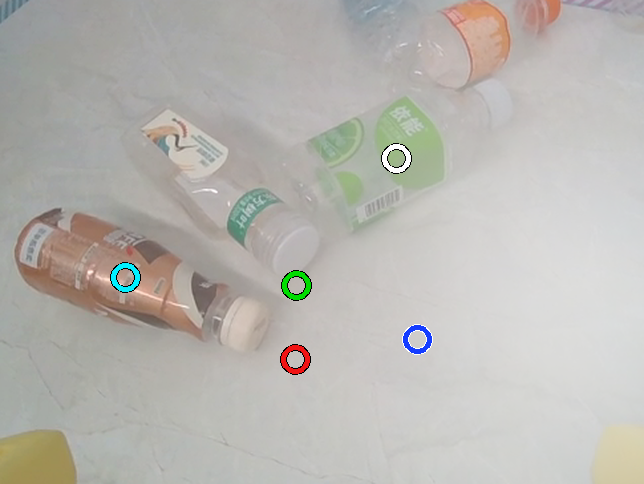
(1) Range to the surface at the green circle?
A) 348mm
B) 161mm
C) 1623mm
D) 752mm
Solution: A
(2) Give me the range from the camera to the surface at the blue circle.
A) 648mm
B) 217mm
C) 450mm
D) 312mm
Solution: D
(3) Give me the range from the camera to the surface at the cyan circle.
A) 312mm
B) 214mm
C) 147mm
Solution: A
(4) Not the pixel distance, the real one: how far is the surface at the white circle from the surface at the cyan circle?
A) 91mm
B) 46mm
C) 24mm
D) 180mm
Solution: D
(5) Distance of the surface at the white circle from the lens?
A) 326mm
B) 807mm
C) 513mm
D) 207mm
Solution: A
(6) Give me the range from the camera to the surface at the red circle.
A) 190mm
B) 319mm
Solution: B
